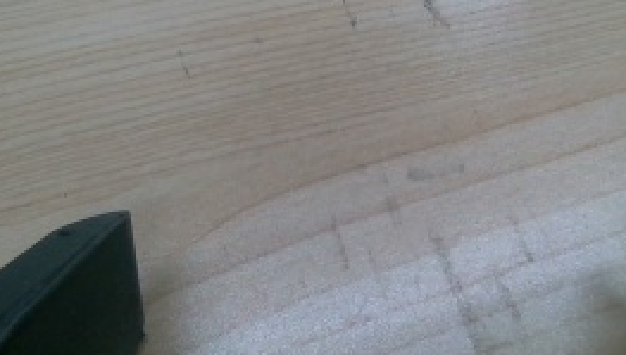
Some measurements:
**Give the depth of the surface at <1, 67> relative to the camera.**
13.0 centimetres

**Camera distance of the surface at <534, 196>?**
10.7 centimetres

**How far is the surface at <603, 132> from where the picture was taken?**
11.3 centimetres

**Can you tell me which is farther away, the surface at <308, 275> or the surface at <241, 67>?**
the surface at <241, 67>

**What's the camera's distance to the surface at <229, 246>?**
10.5 centimetres

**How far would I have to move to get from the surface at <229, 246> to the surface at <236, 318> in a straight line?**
1.5 centimetres

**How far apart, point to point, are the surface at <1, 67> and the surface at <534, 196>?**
12.8 centimetres

